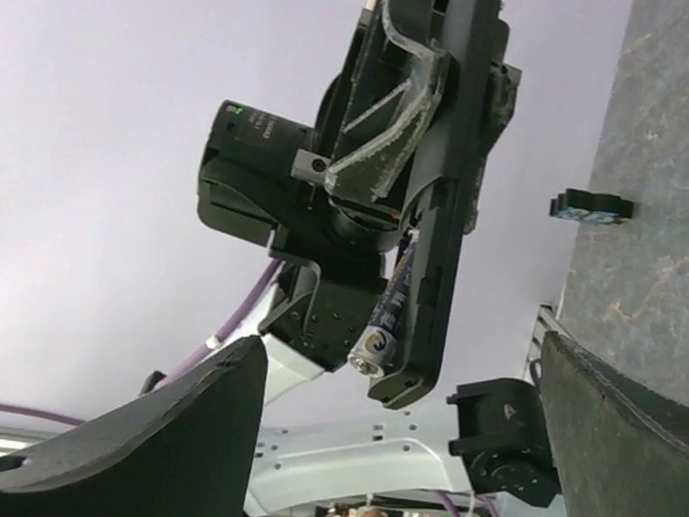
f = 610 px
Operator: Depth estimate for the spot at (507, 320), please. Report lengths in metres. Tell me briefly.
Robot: The distance between the lens and the spot at (507, 320) is 0.787 m.
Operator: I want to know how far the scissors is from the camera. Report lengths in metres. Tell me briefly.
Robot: This photo doesn't show any scissors.
